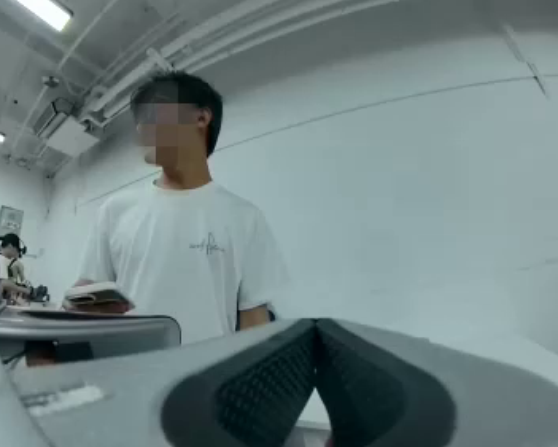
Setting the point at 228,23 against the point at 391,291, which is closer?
the point at 391,291

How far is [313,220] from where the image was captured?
1371 mm

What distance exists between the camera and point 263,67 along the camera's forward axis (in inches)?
74.12

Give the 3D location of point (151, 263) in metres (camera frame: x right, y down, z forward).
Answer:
(-0.280, 0.090, 0.513)

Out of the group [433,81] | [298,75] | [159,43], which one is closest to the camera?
[433,81]

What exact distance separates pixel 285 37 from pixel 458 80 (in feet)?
5.23

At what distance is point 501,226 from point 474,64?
111.4cm

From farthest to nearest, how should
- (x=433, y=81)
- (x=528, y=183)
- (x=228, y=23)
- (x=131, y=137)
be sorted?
(x=131, y=137), (x=228, y=23), (x=433, y=81), (x=528, y=183)

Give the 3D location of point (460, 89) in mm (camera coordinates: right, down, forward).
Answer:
(1104, -817, 1083)

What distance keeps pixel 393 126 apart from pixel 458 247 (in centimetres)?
78.9

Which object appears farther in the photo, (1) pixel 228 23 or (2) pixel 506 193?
(1) pixel 228 23

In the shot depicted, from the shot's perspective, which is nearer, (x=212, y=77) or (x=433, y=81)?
(x=433, y=81)

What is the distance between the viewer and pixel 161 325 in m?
0.14

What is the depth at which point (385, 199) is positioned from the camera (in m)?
1.20

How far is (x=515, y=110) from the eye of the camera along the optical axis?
899 mm

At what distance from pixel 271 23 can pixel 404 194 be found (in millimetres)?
1427

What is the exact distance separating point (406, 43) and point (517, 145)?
3.568 feet

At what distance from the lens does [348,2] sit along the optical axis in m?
1.15

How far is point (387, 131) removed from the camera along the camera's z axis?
1.26 meters

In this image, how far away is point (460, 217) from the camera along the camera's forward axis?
100.2 cm

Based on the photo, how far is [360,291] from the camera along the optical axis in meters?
1.18

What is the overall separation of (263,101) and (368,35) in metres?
1.01

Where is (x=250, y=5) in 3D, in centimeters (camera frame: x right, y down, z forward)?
(-24.1, -139.7, 121.2)
